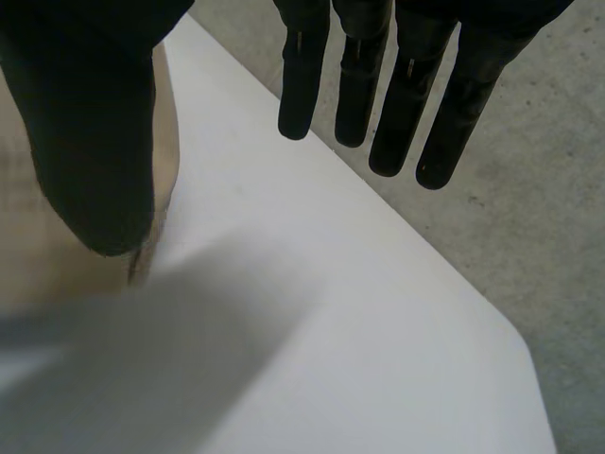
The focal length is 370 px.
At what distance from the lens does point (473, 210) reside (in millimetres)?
629

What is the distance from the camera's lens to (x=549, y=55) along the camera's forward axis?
53.0cm

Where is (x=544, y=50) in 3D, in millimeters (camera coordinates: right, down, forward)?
(354, -250, 531)

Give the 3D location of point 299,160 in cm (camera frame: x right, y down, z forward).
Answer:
(0.0, -9.8, 57.8)

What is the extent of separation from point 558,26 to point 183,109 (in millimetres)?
530

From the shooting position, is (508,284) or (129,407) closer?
(129,407)

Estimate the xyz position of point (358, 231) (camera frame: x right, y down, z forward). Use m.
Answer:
(0.087, 0.011, 0.547)

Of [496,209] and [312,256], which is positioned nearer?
[312,256]

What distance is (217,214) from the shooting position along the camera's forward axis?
393mm

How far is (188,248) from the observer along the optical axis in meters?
0.343

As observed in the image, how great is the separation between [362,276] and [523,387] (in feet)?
0.972

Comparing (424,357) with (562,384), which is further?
(562,384)

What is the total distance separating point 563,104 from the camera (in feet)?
1.771

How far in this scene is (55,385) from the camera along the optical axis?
0.740ft

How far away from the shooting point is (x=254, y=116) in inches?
23.24

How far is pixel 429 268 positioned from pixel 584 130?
0.986 feet

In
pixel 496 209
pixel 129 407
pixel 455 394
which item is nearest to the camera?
pixel 129 407

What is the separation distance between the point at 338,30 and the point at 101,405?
0.626m

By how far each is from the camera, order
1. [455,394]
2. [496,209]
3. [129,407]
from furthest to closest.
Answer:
[496,209] > [455,394] > [129,407]

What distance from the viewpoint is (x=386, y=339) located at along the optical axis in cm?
43.4

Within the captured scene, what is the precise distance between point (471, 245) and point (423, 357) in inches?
10.95

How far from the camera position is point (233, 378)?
292 mm

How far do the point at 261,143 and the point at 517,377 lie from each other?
50.6 cm
